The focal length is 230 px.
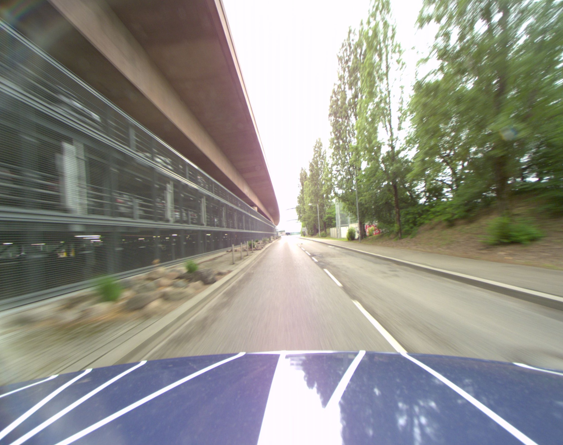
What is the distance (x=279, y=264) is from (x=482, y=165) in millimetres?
10612

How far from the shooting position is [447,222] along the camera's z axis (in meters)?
16.4

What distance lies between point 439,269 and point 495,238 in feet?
16.1

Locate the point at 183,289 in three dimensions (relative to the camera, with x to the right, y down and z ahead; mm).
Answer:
(-2756, 1876, 6457)

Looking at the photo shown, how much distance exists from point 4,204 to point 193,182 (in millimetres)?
12277

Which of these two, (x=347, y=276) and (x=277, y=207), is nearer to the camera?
(x=347, y=276)

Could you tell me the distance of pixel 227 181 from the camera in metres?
28.4

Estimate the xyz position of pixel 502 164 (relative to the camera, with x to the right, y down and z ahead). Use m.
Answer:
(9.91, -2.58, 10.51)

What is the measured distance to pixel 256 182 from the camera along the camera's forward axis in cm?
3987

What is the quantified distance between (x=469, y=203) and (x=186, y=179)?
18.7 metres

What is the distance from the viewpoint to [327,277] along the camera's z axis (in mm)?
8496

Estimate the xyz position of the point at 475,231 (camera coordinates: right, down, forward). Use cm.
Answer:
(1161, 58, 1385)

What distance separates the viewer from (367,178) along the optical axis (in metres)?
22.2

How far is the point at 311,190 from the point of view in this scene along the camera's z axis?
5958 cm

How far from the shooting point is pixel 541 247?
9.18 m

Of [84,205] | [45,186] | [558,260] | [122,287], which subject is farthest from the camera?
[558,260]

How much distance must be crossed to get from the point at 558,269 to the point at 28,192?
15.0 meters

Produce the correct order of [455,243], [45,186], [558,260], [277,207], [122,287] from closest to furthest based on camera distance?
[45,186]
[122,287]
[558,260]
[455,243]
[277,207]

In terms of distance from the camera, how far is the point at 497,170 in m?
10.7

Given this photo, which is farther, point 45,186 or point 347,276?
point 347,276

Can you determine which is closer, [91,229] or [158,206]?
[91,229]

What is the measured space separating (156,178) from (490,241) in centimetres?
1670

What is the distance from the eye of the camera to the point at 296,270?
10.2 meters
